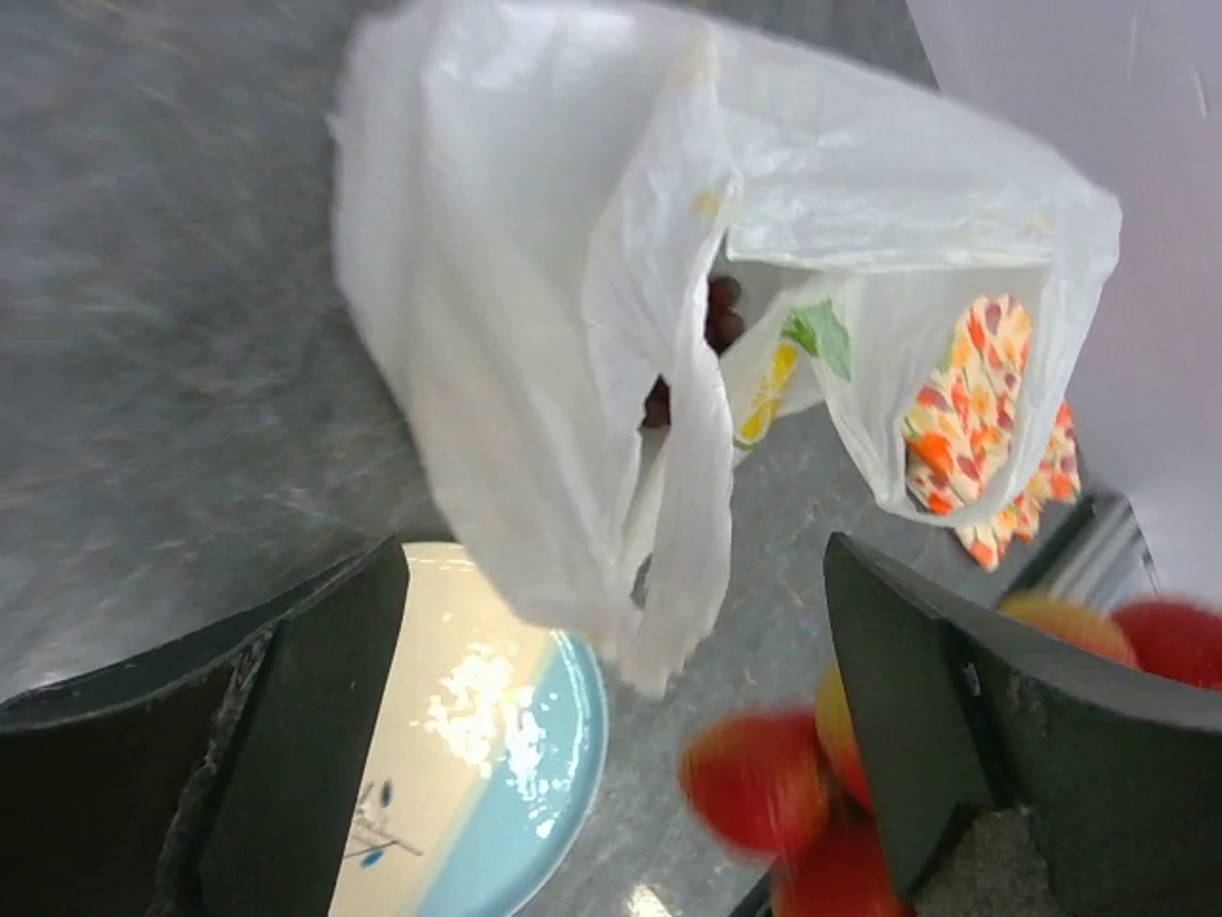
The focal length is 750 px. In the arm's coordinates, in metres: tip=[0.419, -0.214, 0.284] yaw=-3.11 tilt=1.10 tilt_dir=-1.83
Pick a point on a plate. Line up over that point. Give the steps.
Plate: pixel (489, 736)
Where the gripper would land: (359, 566)
Error right in the picture ≈ 0.071 m
Error up in the picture ≈ -0.092 m
Picture right, in the arm's axes = (cos(yaw), sin(yaw)) = (cos(-3.11), sin(-3.11)) = (-1.000, -0.032)
Picture up, in the arm's axes = (-sin(yaw), cos(yaw)) = (0.032, -1.000)
Move = error right * picture right + error up * picture up = 0.071 * (-1.000, -0.032) + (-0.092) * (0.032, -1.000) = (-0.074, 0.090) m
New position = tip + move = (0.419, -0.214) + (-0.074, 0.090) = (0.345, -0.124) m
Distance to move = sqrt((-0.074)^2 + 0.090^2) = 0.117 m
Lined up to begin with (within 0.02 m)? 0.117 >= 0.02, so no
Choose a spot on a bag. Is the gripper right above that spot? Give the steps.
Bag: pixel (554, 161)
Where the gripper would land: (359, 566)
Error right in the picture ≈ 0.046 m
Error up in the picture ≈ 0.166 m
Picture right, in the arm's axes = (cos(yaw), sin(yaw)) = (cos(-3.11), sin(-3.11)) = (-1.000, -0.032)
Picture up, in the arm's axes = (-sin(yaw), cos(yaw)) = (0.032, -1.000)
Move = error right * picture right + error up * picture up = 0.046 * (-1.000, -0.032) + 0.166 * (0.032, -1.000) = (-0.041, -0.167) m
New position = tip + move = (0.419, -0.214) + (-0.041, -0.167) = (0.378, -0.381) m
Distance to move = sqrt((-0.041)^2 + (-0.167)^2) = 0.172 m
Lined up (within 0.02 m)? 0.172 >= 0.02, so no
